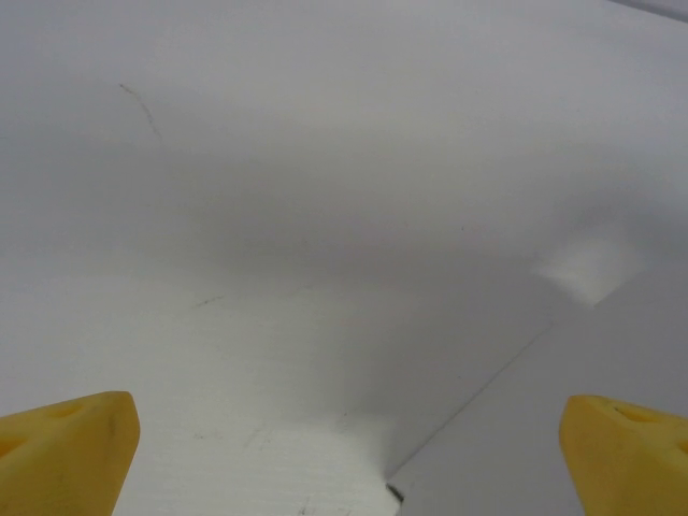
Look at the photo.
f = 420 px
* **farther of the point at (x=536, y=421) and the point at (x=370, y=75):** the point at (x=370, y=75)
* **farther of the point at (x=119, y=256) and the point at (x=681, y=291):** the point at (x=681, y=291)
* **farther of the point at (x=330, y=58) and the point at (x=521, y=435):** the point at (x=330, y=58)
* **the point at (x=115, y=243) camera depth:** 23.4 cm
* **the point at (x=115, y=243) ↔ the point at (x=681, y=291) distance:** 39.1 cm
